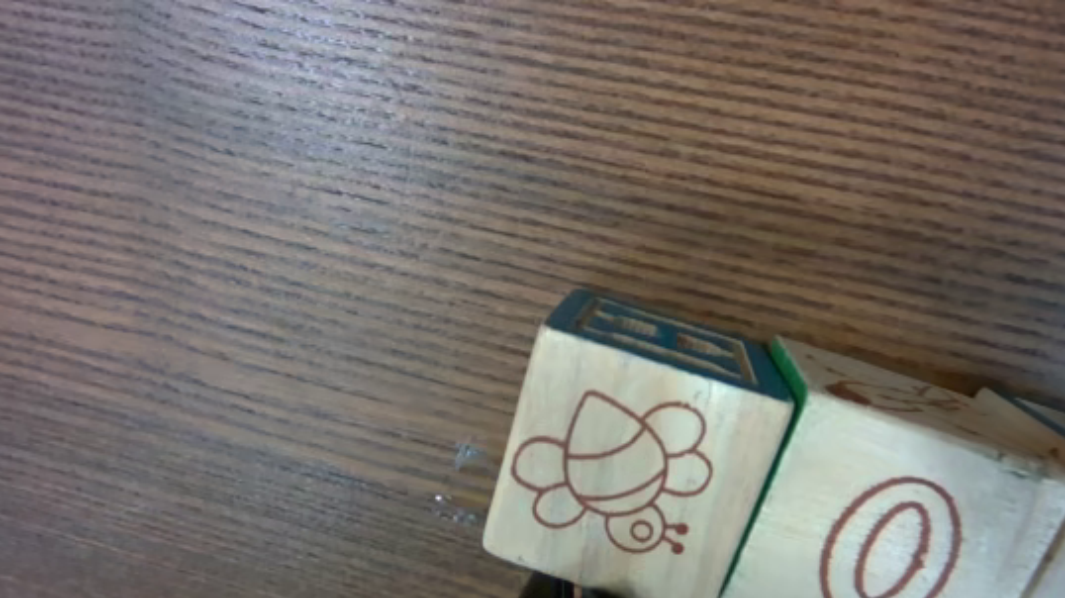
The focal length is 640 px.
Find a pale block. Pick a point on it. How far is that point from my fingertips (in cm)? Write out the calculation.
Where the fingertips would meet: at (574, 590), depth ≈ 9.5 cm
Pale block: at (913, 513), depth ≈ 7.0 cm
Forward = object depth - fingertip depth = 7.0 - 9.5 = -2.5 cm
Right of the fingertips ≈ 3.7 cm
Down from the fingertips ≈ -1.7 cm
Total distance = sqrt(forward^2 + right^2 + down^2) = sqrt((-2.5)^2 + 3.7^2 + (-1.7)^2) = 4.8 cm
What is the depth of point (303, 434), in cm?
11.5
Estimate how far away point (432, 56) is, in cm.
9.5
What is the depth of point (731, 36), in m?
0.088
